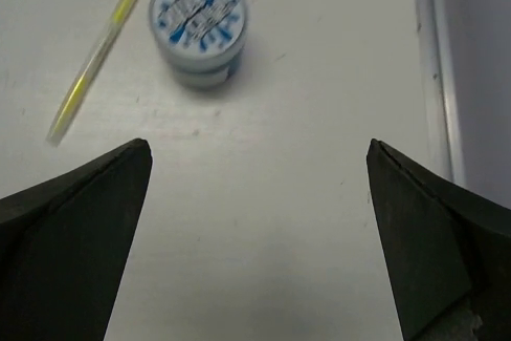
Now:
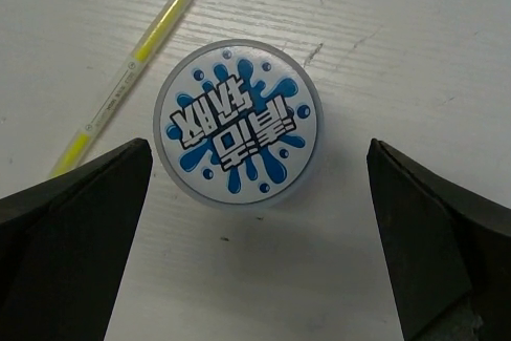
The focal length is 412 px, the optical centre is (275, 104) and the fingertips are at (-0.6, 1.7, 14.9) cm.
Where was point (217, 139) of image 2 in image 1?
[188, 24]
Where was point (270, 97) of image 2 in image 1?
out of view
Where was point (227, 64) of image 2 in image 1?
out of view
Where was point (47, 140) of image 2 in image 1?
[52, 89]
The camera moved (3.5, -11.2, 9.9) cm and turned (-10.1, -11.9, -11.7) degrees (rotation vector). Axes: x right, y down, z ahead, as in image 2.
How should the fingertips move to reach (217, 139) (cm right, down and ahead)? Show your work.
In image 1: (188, 24)
Lens distortion: small
Corrected for the turn = (188, 24) rotated by (10.1, 11.9, 11.7) degrees = (298, -60)
Disparity in y = -60 - 139 = -199 px
Pixels from centre = -60 - 104 = -164 px
Depth = (focal length * move down - pixels from centre * move ahead) / disparity = (412 * (-11.2) - (-164) * 9.9) / (-199) = (-4614.4 - (-1623.6)) / (-199) = -2990.8 / (-199) = 15.0 cm
Right of the camera = (x - centre x) * depth / focal length = (217 - 275) * 15.0 / 412 = -2.1 cm
Down from the camera = (y - centre y) * depth / focal length = (139 - 104) * 15.0 / 412 = 1.3 cm
From the fingertips = (right, down, depth) - fingertips = (-2.1, 1.3, 15.0) - (-0.6, 1.7, 14.9) = (-1.5, -0.4, 0.1) cm
Would closing now pinch that exact spot? yes
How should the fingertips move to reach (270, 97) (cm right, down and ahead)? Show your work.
In image 1: out of view, so can't triangulate
Estimated depth: about 14.8 cm
Right of the camera = (x - centre x) * depth / focal length = (270 - 275) * 14.8 / 412 = -0.2 cm
Down from the camera = (y - centre y) * depth / focal length = (97 - 104) * 14.8 / 412 = -0.3 cm
From the fingertips = (right, down, depth) - fingertips = (-0.2, -0.3, 14.8) - (-0.6, 1.7, 14.9) = (0.4, -2.0, -0.1) cm
Would closing now pinch that exact spot? maybe
